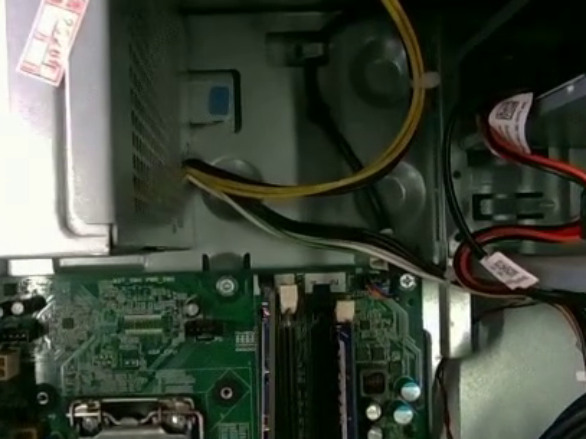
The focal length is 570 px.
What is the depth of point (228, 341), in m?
0.231
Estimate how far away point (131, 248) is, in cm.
10.4
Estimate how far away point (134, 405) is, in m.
0.230
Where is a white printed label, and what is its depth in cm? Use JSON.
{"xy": [510, 114], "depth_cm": 17.1}
